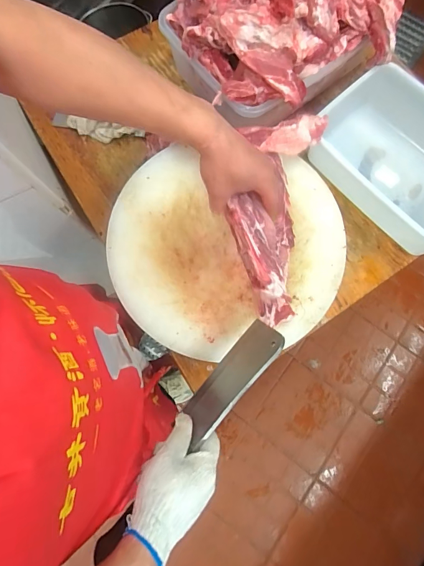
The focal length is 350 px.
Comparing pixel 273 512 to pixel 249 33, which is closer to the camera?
pixel 249 33

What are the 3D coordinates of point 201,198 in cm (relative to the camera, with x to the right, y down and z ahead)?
(-1.8, -15.4, 62.7)

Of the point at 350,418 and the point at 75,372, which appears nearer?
the point at 75,372

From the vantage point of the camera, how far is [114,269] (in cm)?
61.0

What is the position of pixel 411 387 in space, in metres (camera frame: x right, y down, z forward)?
(0.838, 0.431, 1.495)

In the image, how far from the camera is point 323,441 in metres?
1.359

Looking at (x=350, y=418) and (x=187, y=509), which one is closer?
(x=187, y=509)

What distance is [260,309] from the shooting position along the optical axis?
57.7 cm

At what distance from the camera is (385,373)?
1.422 meters

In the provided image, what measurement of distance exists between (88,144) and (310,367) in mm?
1103

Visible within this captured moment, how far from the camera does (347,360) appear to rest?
1417 millimetres

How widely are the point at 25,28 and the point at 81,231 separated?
59.5 cm

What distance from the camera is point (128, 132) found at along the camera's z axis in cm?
71.3

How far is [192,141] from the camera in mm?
383

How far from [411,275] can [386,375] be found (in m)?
0.425

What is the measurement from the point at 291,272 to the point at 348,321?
3.113ft

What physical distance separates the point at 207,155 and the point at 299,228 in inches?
11.07

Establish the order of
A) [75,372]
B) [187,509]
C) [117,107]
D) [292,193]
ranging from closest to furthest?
[75,372], [117,107], [187,509], [292,193]

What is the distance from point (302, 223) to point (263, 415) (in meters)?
0.942

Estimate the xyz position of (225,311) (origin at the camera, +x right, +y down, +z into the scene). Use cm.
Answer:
(2.4, 4.4, 59.8)

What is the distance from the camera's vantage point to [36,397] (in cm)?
26.8

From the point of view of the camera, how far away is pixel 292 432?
1.361 m

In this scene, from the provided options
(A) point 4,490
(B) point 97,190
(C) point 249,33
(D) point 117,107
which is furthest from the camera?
(B) point 97,190
